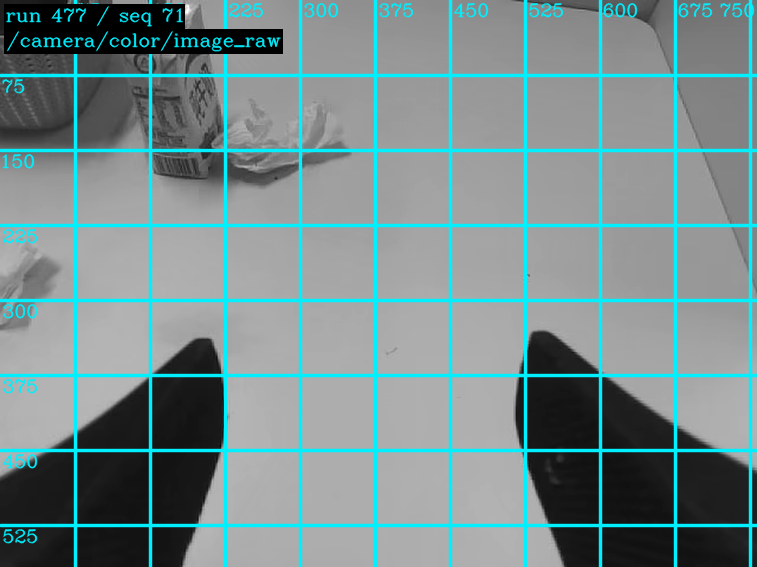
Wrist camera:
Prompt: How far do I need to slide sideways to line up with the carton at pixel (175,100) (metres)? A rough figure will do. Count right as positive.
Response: -0.12

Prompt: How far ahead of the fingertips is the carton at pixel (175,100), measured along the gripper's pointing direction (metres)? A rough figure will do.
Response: 0.29

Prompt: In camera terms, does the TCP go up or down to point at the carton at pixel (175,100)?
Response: up

